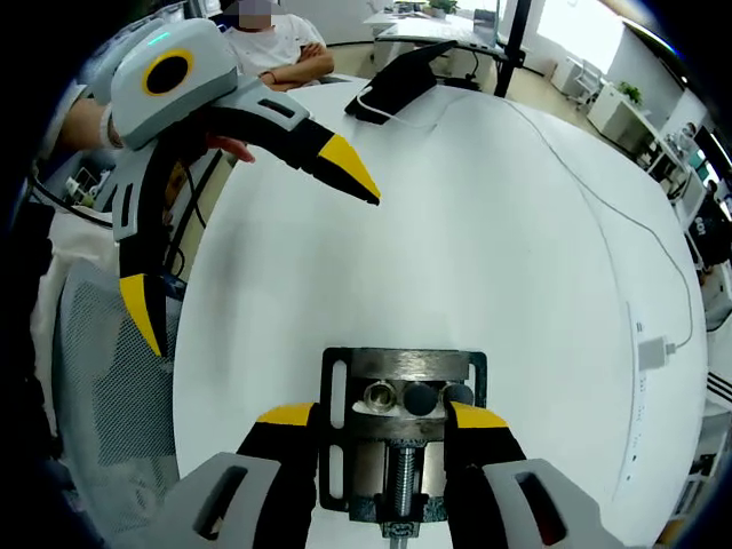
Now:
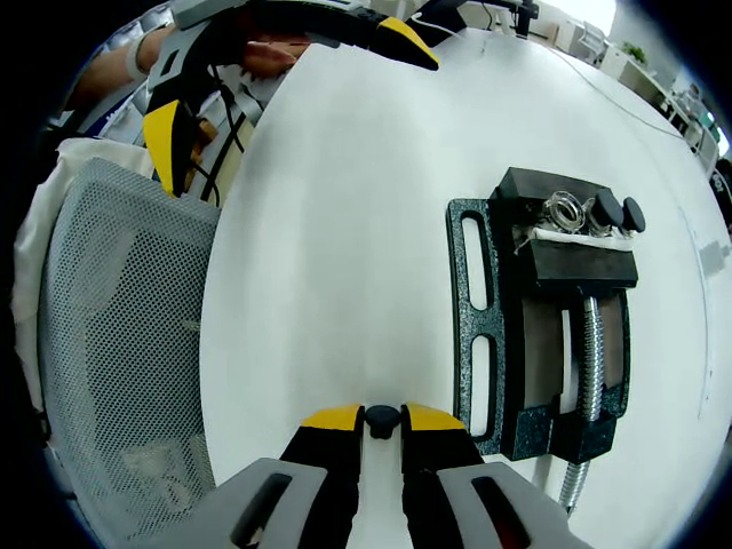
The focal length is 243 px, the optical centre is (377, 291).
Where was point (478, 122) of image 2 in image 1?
[383, 249]
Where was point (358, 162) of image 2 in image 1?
[271, 295]
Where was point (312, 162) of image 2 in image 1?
[241, 285]
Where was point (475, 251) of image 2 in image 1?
[341, 386]
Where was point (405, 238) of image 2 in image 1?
[294, 370]
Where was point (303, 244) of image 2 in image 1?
[232, 359]
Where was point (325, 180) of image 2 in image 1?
[248, 307]
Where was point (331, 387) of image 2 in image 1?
hidden
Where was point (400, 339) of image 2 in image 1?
hidden
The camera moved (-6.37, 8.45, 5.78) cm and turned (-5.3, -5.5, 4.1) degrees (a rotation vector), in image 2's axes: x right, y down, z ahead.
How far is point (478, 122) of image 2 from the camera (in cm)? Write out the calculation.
Match in image 1: (383, 249)
Lens distortion: too large to triangulate
Depth ~ 15.8 cm
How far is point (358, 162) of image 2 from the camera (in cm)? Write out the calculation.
Match in image 1: (271, 295)
Lens distortion: too large to triangulate
Depth ~ 16.0 cm
